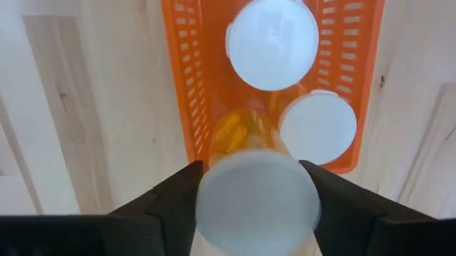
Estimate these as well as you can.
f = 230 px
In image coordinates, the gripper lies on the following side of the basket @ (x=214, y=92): right.
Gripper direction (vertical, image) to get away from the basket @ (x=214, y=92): down.
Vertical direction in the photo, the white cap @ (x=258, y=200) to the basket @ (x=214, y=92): up.
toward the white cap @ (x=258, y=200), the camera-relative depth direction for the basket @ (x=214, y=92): closer
